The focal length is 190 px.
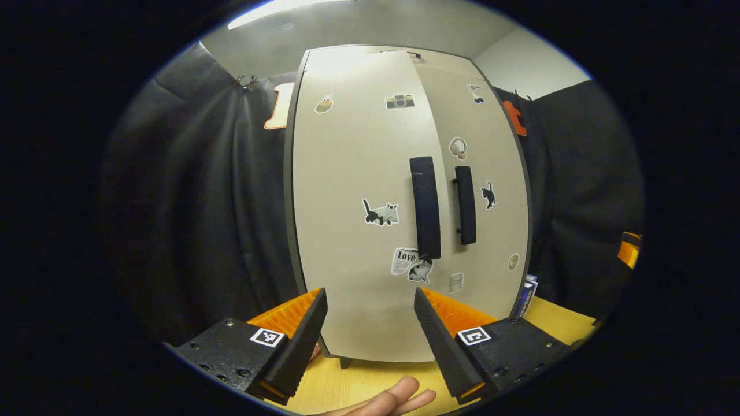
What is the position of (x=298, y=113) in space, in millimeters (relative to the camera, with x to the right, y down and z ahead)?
(-134, -208, 284)

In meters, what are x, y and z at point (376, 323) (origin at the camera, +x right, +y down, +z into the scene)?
(0.011, 0.221, 0.264)

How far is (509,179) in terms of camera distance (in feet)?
0.993

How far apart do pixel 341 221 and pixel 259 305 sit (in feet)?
1.996

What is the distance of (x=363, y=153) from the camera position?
26.3 centimetres

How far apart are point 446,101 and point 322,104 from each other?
0.824 ft

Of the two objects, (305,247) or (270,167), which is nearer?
(305,247)

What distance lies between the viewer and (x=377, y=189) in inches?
10.23

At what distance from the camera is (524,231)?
306 mm

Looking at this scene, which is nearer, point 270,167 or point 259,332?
point 259,332

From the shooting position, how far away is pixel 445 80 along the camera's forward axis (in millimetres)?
302

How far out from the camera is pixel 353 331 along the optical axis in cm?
27.0

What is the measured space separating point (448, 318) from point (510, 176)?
0.362m

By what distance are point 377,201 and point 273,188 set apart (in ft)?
1.809

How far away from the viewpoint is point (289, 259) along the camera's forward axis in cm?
64.9

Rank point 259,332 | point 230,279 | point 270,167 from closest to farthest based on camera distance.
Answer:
1. point 259,332
2. point 230,279
3. point 270,167

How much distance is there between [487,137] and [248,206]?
791mm

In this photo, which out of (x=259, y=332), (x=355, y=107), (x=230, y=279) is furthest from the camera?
(x=230, y=279)

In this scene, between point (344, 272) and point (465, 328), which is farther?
point (344, 272)

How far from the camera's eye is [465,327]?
7.7 centimetres

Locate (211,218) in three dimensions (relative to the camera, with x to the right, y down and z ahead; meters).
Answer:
(-0.530, 0.027, 0.450)

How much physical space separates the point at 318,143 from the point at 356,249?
20.2 cm

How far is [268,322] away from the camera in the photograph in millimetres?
79
